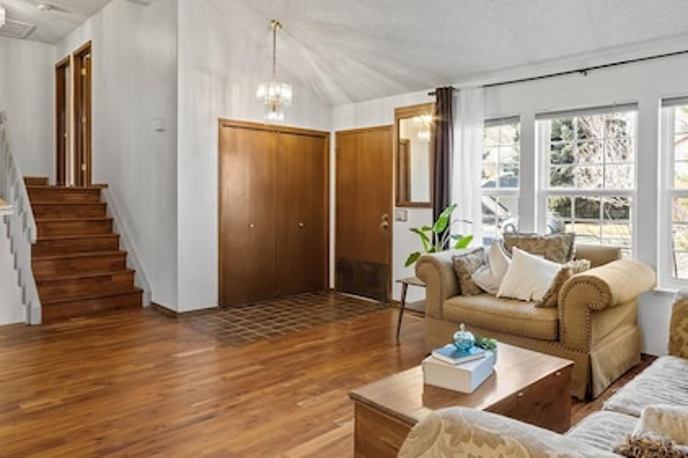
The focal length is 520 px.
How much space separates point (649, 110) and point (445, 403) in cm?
295

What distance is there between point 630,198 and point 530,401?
2.45 meters

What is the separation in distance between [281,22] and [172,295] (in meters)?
2.88

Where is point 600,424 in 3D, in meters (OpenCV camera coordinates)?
(0.87, 0.66, 1.69)

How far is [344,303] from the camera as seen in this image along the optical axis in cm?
563

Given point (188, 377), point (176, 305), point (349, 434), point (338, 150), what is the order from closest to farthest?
point (349, 434) → point (188, 377) → point (176, 305) → point (338, 150)

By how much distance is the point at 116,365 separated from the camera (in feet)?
12.1

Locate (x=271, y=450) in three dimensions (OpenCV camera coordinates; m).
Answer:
(-0.33, 1.03, 2.43)

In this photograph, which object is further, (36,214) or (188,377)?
(36,214)

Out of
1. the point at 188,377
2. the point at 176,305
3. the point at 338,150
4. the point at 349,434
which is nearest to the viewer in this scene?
the point at 349,434

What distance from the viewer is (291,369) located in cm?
353

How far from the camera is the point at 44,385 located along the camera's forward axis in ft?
10.9

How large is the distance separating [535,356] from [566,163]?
2.30m

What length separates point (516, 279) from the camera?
3508mm

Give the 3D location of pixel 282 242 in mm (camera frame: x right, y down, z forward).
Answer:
(-686, 149, 5994)

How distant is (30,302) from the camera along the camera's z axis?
16.3 ft

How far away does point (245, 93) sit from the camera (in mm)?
5535

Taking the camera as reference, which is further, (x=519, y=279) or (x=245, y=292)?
(x=245, y=292)

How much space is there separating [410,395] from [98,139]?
5947 mm

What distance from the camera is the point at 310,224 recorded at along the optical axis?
630 centimetres

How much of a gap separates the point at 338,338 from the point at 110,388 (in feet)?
5.60

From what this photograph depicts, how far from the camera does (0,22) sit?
572 cm

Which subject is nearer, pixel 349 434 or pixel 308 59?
pixel 349 434
